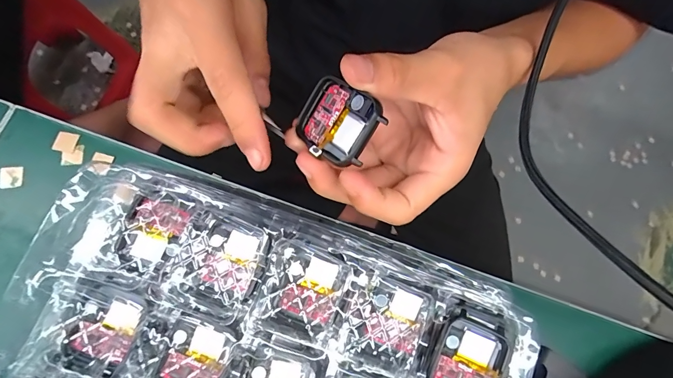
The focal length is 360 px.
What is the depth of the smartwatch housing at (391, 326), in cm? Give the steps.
Opposite edges: (392, 276), (393, 375)
Physical size ≈ 5.5 cm
Apparent size = √((393 − 392)² + (375 − 276)²) = 99 px
Depth = focal length × physical size / apparent size = 360 × 5.5 / 99 = 20.0 cm
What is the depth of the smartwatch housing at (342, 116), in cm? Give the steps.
Opposite edges: (317, 84), (387, 124)
Physical size ≈ 4.1 cm
Apparent size = √((387 − 317)² + (124 − 84)²) = 81 px
Depth = focal length × physical size / apparent size = 360 × 4.1 / 81 = 18.2 cm
